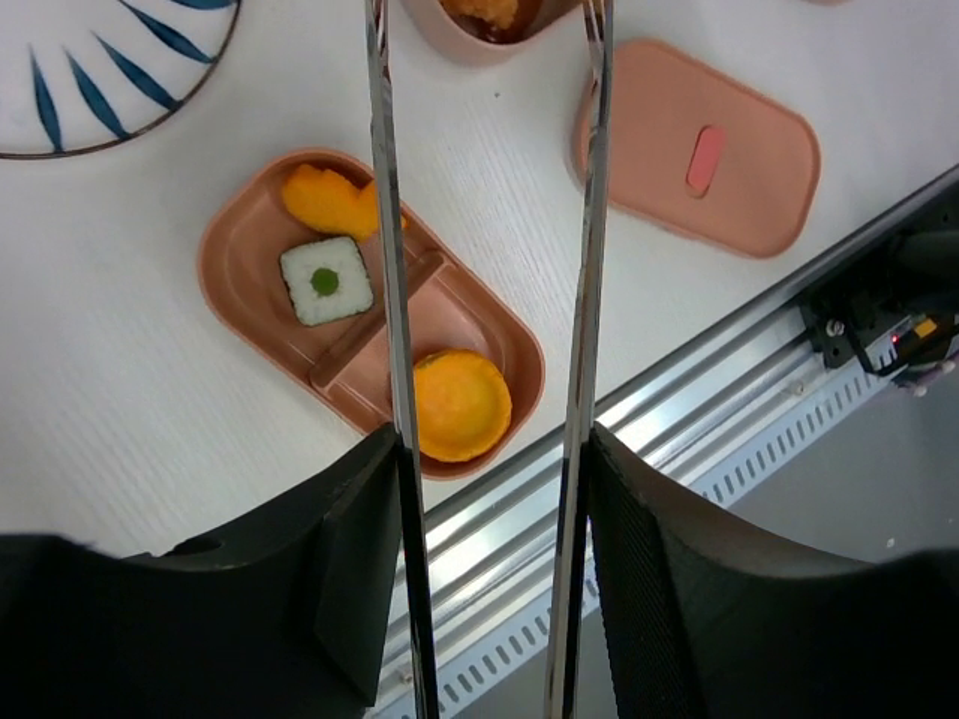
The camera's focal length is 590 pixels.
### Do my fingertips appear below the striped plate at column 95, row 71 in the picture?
yes

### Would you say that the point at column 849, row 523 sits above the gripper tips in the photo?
no

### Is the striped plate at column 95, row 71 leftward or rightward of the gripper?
left

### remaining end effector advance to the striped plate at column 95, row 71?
roughly 7.5in

